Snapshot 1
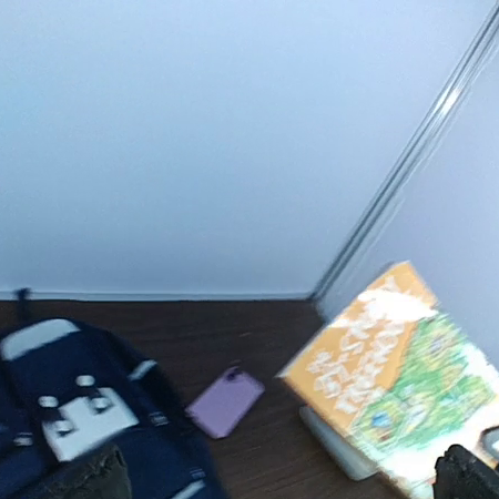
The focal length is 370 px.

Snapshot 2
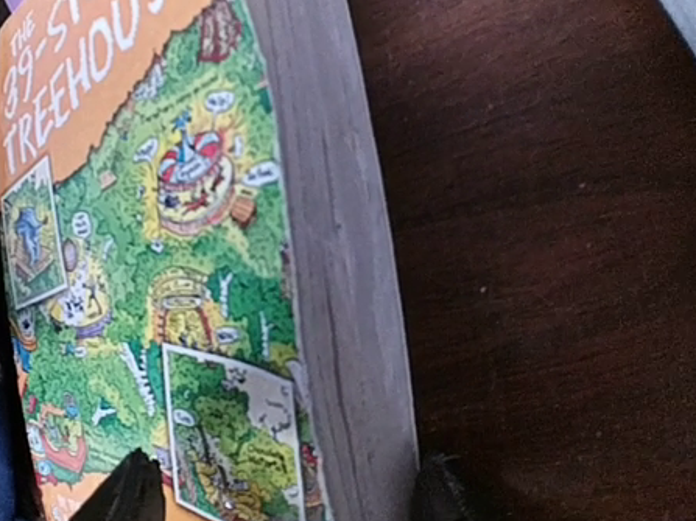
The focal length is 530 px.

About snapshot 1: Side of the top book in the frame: right.
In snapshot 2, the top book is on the left.
